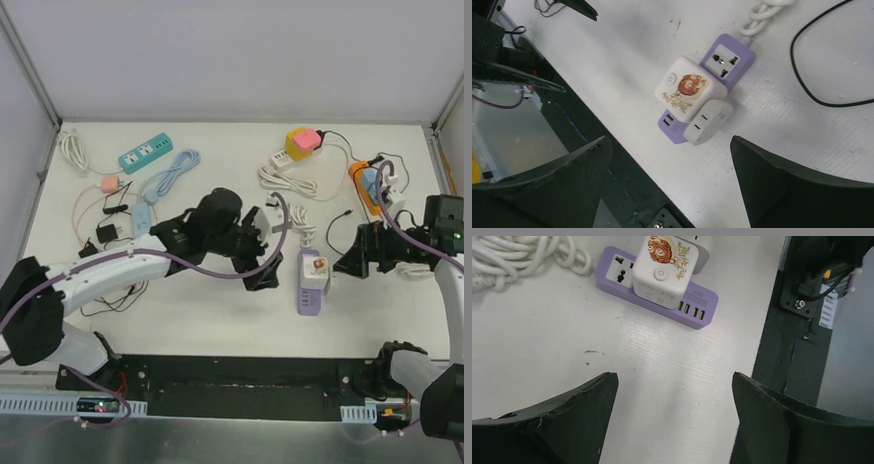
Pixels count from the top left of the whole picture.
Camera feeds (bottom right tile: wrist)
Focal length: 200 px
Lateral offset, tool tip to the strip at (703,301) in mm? Right: 42 mm
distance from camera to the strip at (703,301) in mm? 284 mm
